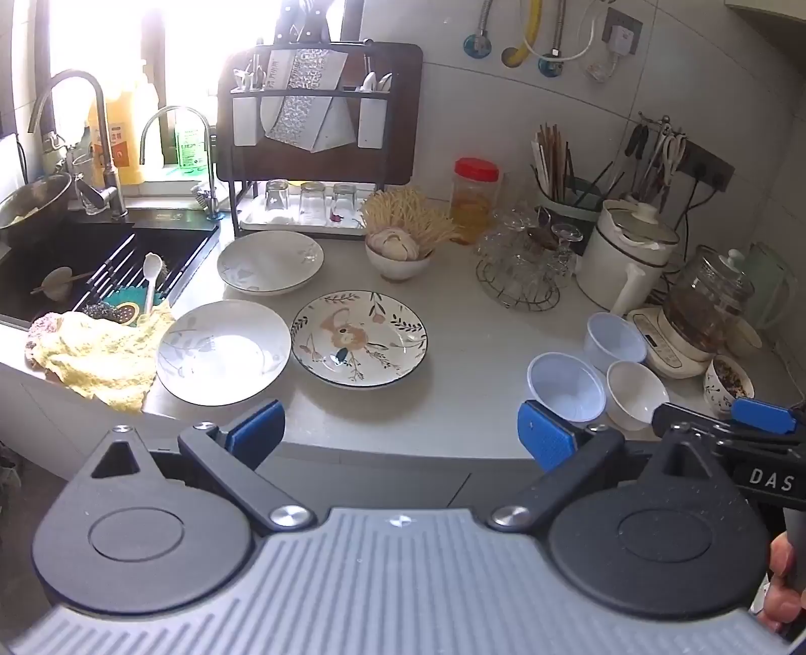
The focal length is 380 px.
**Question:** From this photo, how wide is the leaf-patterned plate located at <365, 339>?
**Answer:** 18.4 cm

**Question:** Range to the white plate located at <225, 351>?
**Answer:** 47.6 cm

